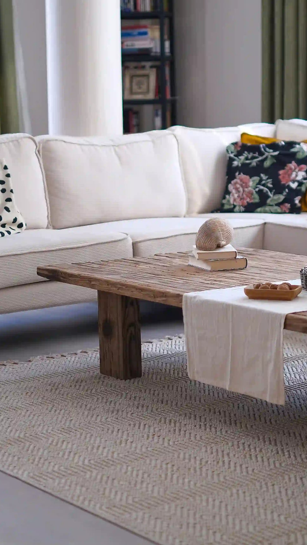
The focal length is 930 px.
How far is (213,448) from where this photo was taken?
101 inches

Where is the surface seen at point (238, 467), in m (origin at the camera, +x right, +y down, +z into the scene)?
(0.22, 0.51, 2.43)

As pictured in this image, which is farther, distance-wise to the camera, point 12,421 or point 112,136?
point 112,136

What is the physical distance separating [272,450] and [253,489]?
29cm

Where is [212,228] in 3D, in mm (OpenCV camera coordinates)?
(211, -159, 3322)

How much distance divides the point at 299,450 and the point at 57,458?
2.16ft

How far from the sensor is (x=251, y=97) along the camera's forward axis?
6433 millimetres

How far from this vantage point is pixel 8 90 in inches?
243

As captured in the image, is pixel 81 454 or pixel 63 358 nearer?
pixel 81 454

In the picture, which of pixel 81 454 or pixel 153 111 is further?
pixel 153 111

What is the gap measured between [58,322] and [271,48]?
2.76m

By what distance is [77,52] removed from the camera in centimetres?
522

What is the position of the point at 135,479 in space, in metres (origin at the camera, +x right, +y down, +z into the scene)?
(-0.05, 0.52, 2.36)

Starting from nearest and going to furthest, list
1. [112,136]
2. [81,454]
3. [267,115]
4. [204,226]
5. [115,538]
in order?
[115,538], [81,454], [204,226], [112,136], [267,115]

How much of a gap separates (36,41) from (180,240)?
2918 mm

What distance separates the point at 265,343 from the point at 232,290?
1.05 ft

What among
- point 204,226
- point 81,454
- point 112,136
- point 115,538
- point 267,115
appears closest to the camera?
point 115,538

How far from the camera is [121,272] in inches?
129

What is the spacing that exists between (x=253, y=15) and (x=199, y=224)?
2565 millimetres

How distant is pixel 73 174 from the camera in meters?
4.37

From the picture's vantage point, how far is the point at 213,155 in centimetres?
485

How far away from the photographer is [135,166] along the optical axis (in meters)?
4.58

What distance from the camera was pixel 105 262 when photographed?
139 inches
